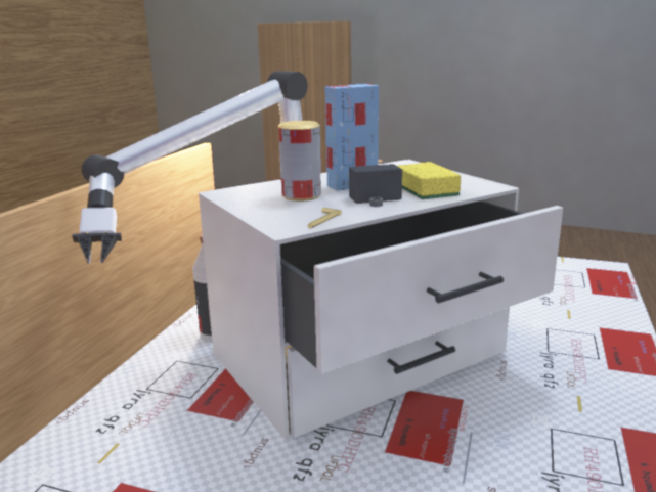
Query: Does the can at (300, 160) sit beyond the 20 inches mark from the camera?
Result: yep
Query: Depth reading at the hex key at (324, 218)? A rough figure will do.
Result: Depth: 33 inches.
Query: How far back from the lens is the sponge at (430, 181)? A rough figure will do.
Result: Estimated at 36 inches.
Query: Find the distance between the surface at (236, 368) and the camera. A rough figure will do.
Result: Approximately 39 inches.
